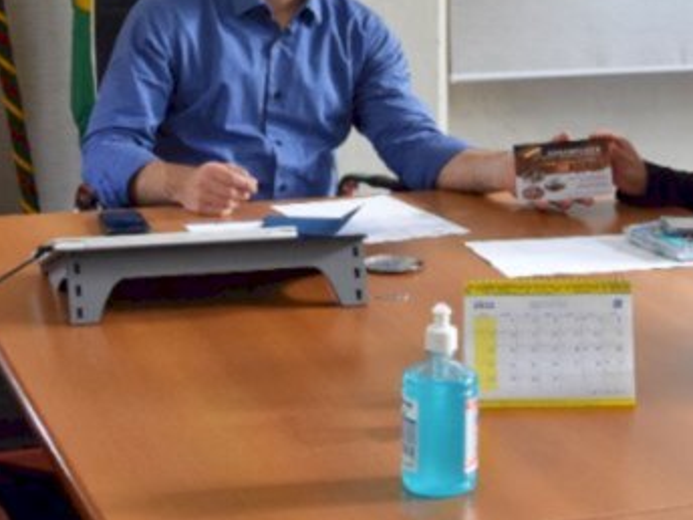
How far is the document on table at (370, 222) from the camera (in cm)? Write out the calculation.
Opposite edges: (273, 209), (467, 231)
Real size ~ 29.5 cm
Apparent size = sqrt((467 - 273)**2 + (231 - 209)**2) = 195 px
Focal length ~ 1970 px
Distance = focal length * real size / apparent size = 1970 * 29.5 / 195 = 298.0 cm
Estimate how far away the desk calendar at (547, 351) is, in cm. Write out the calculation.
Opposite edges: (462, 342), (635, 342)
Real size ~ 18.0 cm
Apparent size = 635 - 462 = 173 px
Distance = focal length * real size / apparent size = 1970 * 18.0 / 173 = 205.0 cm
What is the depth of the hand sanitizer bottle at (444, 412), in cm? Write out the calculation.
Opposite edges: (439, 302), (439, 498)
Real size ~ 17.3 cm
Apparent size = 498 - 302 = 196 px
Distance = focal length * real size / apparent size = 1970 * 17.3 / 196 = 173.9 cm
